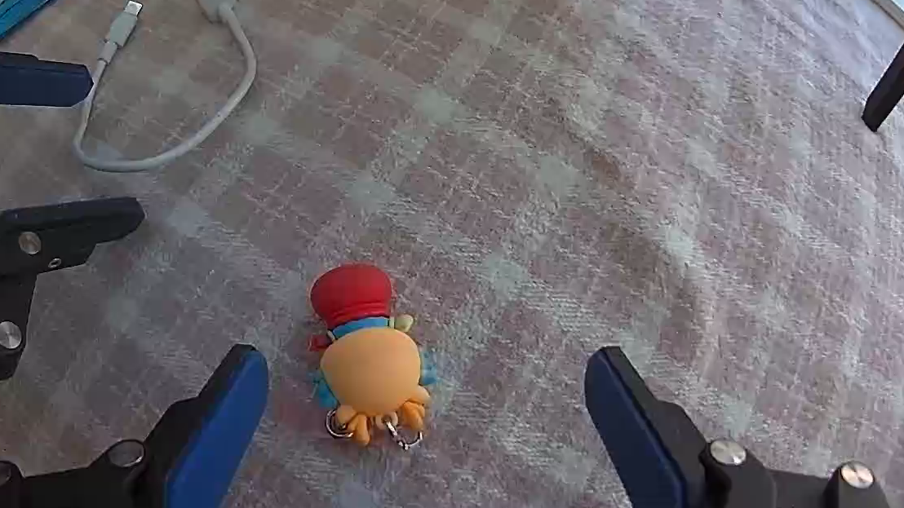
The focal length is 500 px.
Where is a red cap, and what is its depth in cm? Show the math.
Position in the image: (348, 293)
Opposite edges: (312, 302), (391, 284)
Size in pixels = √((391 - 312)² + (302 - 284)²) = 81 px
True size ≈ 2.2 cm
Distance from the camera = focal length · true size / size in pixels = 500 · 2.2 / 81 = 13.6 cm
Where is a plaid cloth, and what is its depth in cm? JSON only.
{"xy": [579, 146], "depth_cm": 16.4}
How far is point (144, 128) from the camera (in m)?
0.164
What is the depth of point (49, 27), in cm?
18.6
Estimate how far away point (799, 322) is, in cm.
14.2
